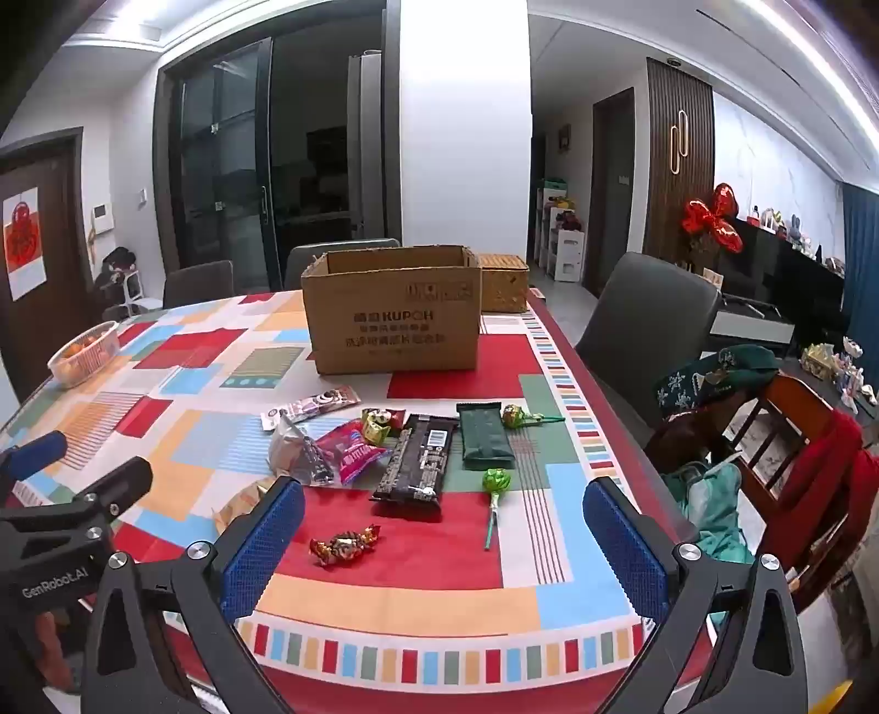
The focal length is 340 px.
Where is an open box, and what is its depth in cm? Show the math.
Location: (393, 324)
Edges: (305, 313), (480, 305)
Size in pixels = √((480 − 305)² + (313 − 305)²) = 175 px
Physical size ≈ 22.9 cm
Depth = focal length × physical size / size in pixels = 340 × 22.9 / 175 = 44.5 cm
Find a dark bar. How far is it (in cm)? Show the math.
Location: (418, 464)
Edges: (390, 457), (445, 468)
Size in pixels = √((445 − 390)² + (468 − 457)²) = 56 px
Physical size ≈ 5.4 cm
Depth = focal length × physical size / size in pixels = 340 × 5.4 / 56 = 32.8 cm
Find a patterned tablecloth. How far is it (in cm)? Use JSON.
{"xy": [418, 599], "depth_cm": 20.4}
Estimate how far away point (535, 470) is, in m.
0.317
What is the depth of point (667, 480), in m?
0.491
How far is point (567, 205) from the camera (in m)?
3.457
